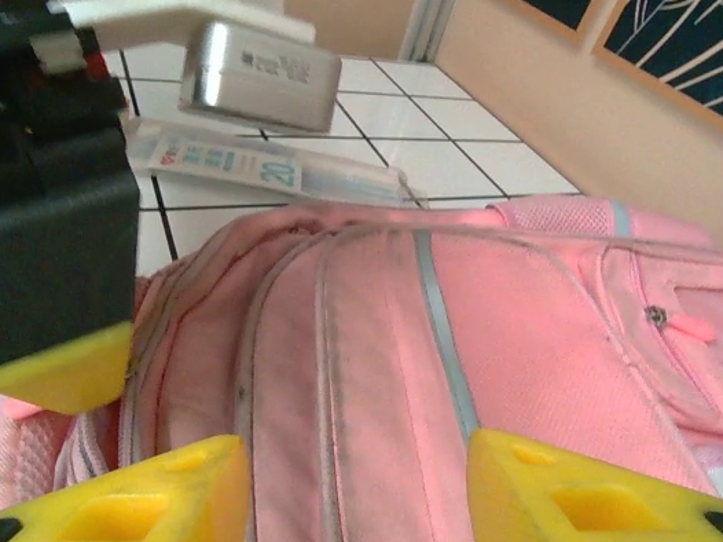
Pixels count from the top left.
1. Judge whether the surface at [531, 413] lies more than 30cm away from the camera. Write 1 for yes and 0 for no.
0
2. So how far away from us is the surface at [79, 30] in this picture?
Roughly 11.7cm.
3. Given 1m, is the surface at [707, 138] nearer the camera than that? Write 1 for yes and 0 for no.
1
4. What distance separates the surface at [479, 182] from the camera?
Roughly 50.2cm.
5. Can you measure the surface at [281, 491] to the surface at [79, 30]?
Roughly 14.5cm.
